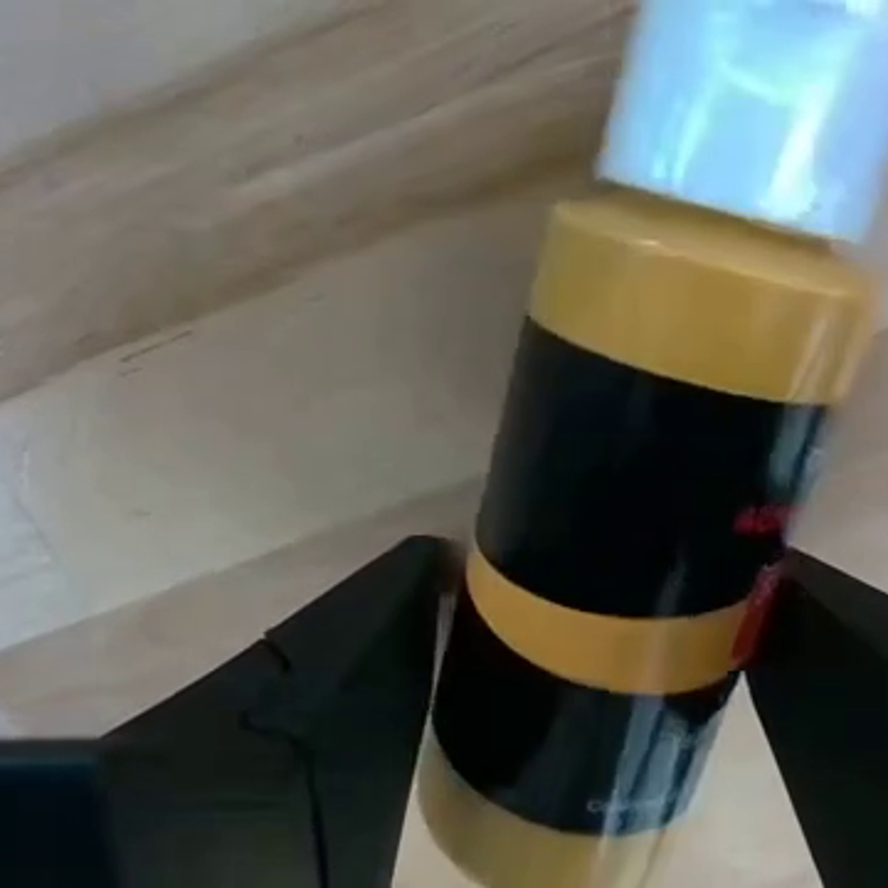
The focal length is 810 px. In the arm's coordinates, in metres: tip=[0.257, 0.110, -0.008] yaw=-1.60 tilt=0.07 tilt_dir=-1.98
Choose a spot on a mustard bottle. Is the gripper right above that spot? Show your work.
Mustard bottle: at (642, 516)
Where the gripper would land: (603, 575)
Gap right in the image ~ -0.002 m
Gap up in the image ~ 0.023 m
Image right, in the arm's axes = (cos(yaw), sin(yaw)) = (cos(-1.60), sin(-1.60)) = (-0.029, -1.000)
Image up, in the arm's axes = (-sin(yaw), cos(yaw)) = (1.000, -0.029)
Move = gap right * image right + gap up * image up = -0.002 * (-0.029, -1.000) + 0.023 * (1.000, -0.029) = (0.023, 0.001) m
Target = tip + move = (0.257, 0.110) + (0.023, 0.001) = (0.280, 0.111) m
Length of the move = sqrt(0.023**2 + 0.001**2) = 0.023 m
Lined up (within 0.02 m)? 0.023 >= 0.02, so no
